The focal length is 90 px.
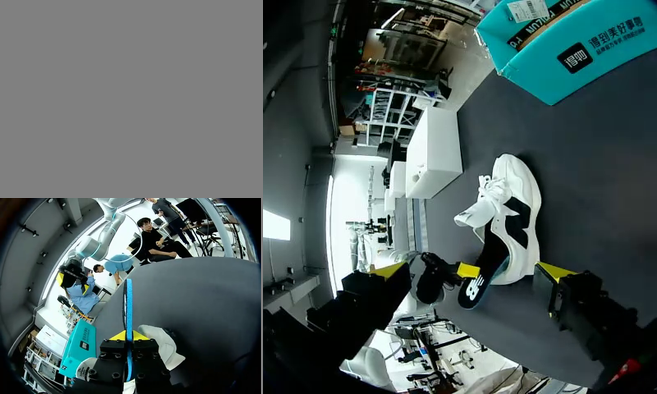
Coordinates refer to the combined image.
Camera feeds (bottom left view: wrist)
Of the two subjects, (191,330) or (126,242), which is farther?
(126,242)

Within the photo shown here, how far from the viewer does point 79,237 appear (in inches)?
78.90

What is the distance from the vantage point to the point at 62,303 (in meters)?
1.998

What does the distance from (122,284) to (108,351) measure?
2.588ft

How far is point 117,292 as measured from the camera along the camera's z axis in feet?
2.585

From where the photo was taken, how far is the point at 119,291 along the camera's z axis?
30.17 inches

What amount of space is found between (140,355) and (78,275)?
13.50 inches

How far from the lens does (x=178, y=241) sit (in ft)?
3.283

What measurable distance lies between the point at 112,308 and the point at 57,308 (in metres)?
3.431

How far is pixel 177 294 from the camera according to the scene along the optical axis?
0.250 metres

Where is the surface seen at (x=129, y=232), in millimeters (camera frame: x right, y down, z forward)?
(6, -2646, 2753)

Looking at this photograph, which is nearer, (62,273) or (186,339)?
(186,339)

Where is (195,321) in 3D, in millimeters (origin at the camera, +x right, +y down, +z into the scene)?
(153, 55, 152)

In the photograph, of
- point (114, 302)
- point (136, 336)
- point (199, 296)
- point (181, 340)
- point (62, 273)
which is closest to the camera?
point (136, 336)

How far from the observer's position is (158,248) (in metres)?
1.322

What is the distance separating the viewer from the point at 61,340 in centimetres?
207.7

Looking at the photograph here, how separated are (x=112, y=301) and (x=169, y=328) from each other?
597mm
